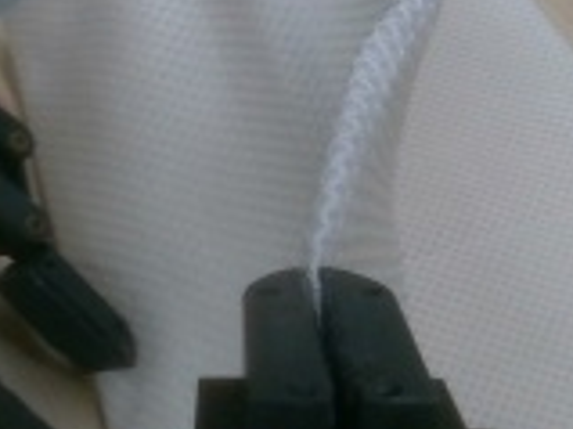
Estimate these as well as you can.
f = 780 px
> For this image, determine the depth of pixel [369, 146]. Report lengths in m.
Close to 0.136 metres.
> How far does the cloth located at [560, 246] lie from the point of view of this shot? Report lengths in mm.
It's 276 millimetres away.
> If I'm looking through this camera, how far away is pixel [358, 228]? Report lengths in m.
It's about 0.134 metres away.
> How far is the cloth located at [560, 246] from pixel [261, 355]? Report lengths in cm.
21.2 centimetres
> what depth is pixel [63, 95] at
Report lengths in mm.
Approximately 234 millimetres.
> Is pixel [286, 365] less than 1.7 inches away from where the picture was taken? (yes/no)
No.
